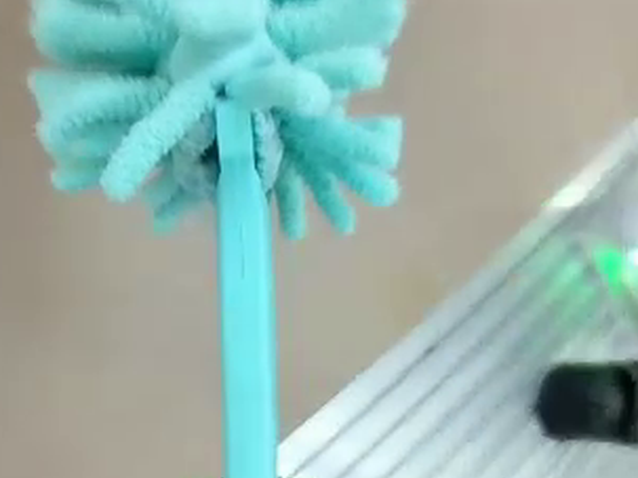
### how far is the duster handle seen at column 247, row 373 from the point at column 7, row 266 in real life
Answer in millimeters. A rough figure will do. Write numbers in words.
Three hundred twelve millimetres.

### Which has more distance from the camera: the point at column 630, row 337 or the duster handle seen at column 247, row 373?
The point at column 630, row 337.

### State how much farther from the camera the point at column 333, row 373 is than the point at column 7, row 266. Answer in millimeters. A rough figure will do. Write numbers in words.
Eighty-three millimetres.

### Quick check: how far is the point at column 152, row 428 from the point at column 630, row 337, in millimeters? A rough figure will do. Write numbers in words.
Five hundred ninety-seven millimetres.

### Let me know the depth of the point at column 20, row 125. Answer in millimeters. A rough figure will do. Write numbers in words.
Four hundred fourteen millimetres.

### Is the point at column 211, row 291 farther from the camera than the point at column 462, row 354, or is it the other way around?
The point at column 462, row 354.

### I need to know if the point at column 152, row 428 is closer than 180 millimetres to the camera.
No.

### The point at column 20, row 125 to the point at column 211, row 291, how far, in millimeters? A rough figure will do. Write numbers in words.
One hundred fifty millimetres.

